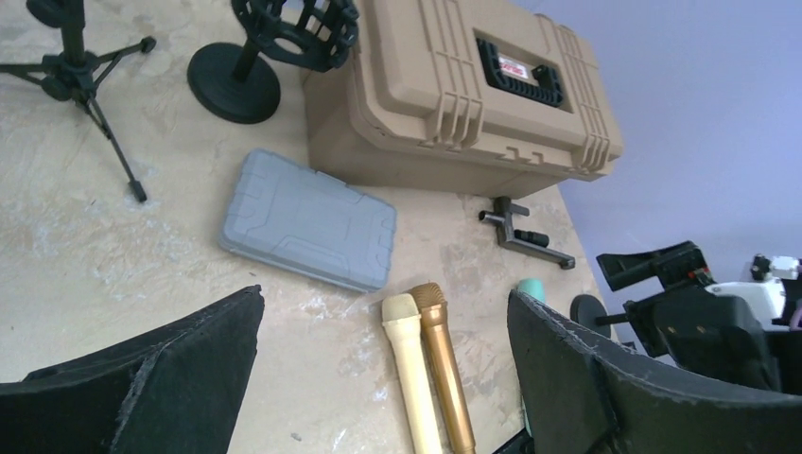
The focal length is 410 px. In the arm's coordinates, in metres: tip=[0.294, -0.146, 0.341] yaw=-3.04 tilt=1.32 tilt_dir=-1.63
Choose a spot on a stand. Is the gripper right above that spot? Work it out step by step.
Stand: at (68, 68)
Spot straight below the gripper: (216, 371)
Offset right in the picture ≈ -0.176 m
Offset up in the picture ≈ 0.232 m
Picture right, in the arm's axes = (cos(yaw), sin(yaw)) = (cos(-3.04), sin(-3.04)) = (-0.995, -0.101)
Picture up, in the arm's axes = (-sin(yaw), cos(yaw)) = (0.101, -0.995)
Move = offset right * picture right + offset up * picture up = -0.176 * (-0.995, -0.101) + 0.232 * (0.101, -0.995) = (0.199, -0.213) m
Goal = tip + move = (0.294, -0.146) + (0.199, -0.213) = (0.493, -0.359) m
Distance to move = sqrt(0.199^2 + (-0.213)^2) = 0.291 m
Lined up (within 0.02 m)? 0.291 >= 0.02, so no
